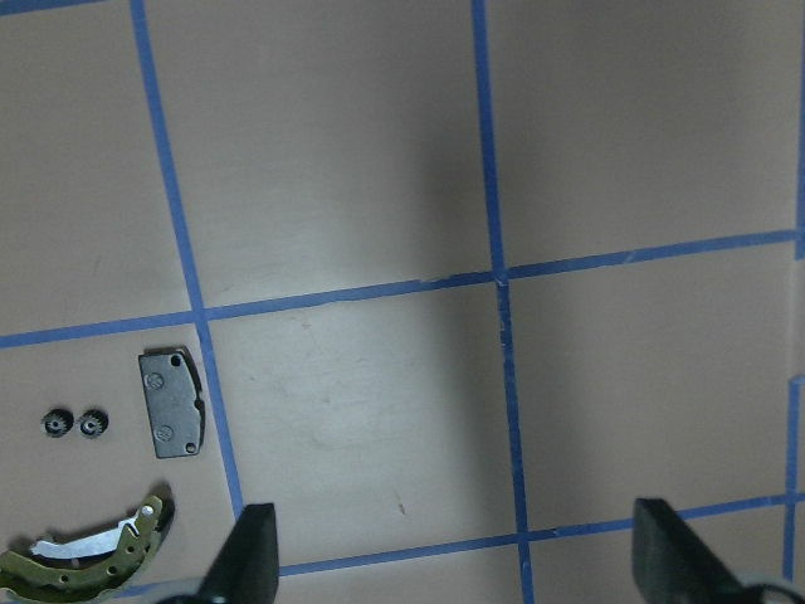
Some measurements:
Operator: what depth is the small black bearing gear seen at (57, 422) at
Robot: 19 inches
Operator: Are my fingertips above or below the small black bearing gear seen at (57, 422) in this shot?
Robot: below
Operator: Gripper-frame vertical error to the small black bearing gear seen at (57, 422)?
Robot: down 3 inches
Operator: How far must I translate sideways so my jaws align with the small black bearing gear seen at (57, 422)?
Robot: left 12 inches
